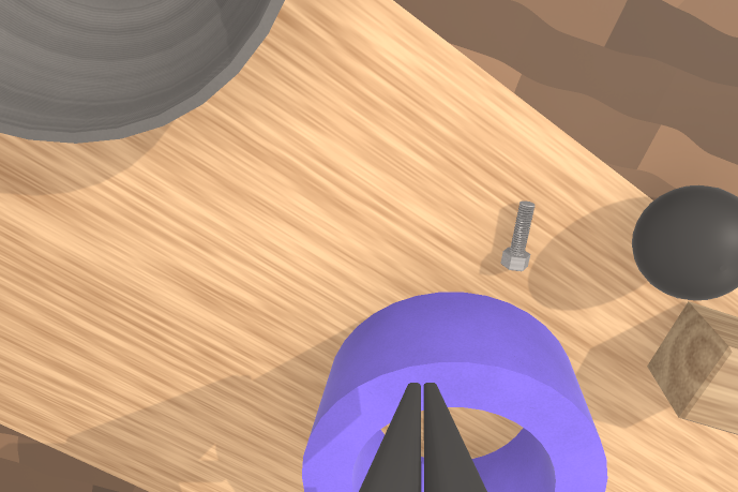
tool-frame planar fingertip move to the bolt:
Right: 3.7 cm, up: 2.2 cm.
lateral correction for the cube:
Right: 10.9 cm.
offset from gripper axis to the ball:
Right: 8.6 cm, up: 3.6 cm.
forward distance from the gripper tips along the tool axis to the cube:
3.0 cm.
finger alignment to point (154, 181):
Left: 10.2 cm, up: 4.1 cm.
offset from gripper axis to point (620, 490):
Right: 10.0 cm, down: 11.6 cm.
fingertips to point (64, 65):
Left: 11.2 cm, up: 8.4 cm, forward: 6.0 cm.
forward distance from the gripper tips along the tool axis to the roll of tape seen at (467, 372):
2.0 cm.
